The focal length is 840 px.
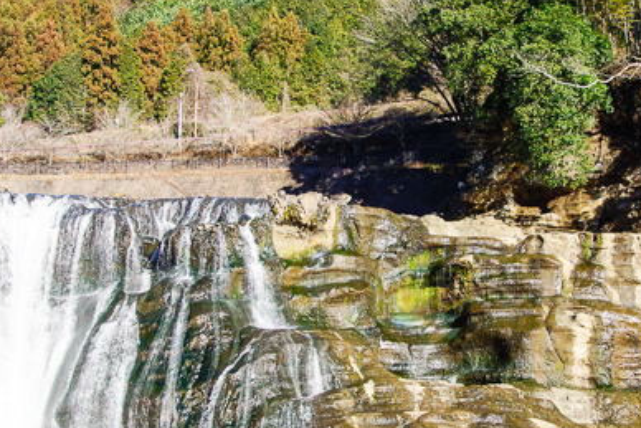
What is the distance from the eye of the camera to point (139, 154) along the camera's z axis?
160 feet

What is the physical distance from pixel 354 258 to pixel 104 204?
412 inches

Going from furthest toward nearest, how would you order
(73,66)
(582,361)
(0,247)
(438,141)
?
(73,66), (438,141), (0,247), (582,361)

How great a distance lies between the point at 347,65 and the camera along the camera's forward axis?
49381 mm

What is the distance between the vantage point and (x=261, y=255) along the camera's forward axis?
24336 millimetres

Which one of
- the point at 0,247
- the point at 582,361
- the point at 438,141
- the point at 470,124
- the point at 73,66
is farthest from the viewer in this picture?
the point at 73,66

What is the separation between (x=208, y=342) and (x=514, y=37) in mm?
14723

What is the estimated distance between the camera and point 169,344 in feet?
68.9

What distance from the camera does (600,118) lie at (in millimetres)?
28319

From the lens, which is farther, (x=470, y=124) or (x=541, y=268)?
(x=470, y=124)

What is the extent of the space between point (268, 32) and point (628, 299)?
1901 inches

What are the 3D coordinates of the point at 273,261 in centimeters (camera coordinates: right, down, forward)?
(-126, 133, 2368)

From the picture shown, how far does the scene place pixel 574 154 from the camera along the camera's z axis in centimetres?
2602

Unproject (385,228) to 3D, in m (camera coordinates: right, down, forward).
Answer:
(1.91, 0.43, 24.12)

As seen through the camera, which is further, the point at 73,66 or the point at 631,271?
the point at 73,66

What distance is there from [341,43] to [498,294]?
127 ft

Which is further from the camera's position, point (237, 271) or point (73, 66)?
point (73, 66)

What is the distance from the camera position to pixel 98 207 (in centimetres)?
2747

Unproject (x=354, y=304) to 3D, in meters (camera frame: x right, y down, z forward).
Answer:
(0.93, 2.39, 22.12)

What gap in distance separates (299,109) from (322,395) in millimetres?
40041

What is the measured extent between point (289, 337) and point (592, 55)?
14674 millimetres

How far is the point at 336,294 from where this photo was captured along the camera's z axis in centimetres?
2225

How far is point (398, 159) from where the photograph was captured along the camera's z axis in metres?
42.7
